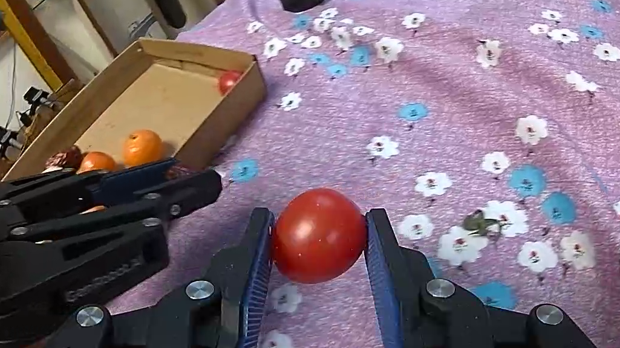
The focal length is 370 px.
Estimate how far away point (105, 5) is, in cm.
183.8
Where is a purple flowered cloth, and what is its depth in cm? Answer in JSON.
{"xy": [617, 117], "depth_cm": 17.0}
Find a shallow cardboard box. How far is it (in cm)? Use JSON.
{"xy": [160, 84], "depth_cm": 38.6}
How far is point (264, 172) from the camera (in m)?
0.262
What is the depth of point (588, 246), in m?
0.145
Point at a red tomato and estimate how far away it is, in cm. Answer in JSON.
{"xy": [322, 231], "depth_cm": 10.5}
